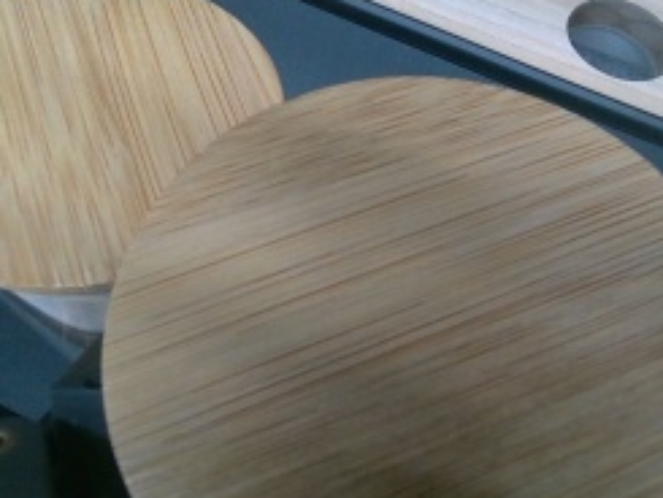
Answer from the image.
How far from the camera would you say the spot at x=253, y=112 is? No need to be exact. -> 106 millimeters
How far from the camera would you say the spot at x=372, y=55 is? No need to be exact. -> 233 millimeters
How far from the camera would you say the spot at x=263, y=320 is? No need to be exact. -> 60 millimeters
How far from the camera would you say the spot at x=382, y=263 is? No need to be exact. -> 62 millimeters
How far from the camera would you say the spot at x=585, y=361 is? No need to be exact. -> 57 millimeters
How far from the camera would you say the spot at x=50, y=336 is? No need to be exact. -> 172 millimeters
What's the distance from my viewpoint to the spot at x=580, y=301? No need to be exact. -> 60 millimeters
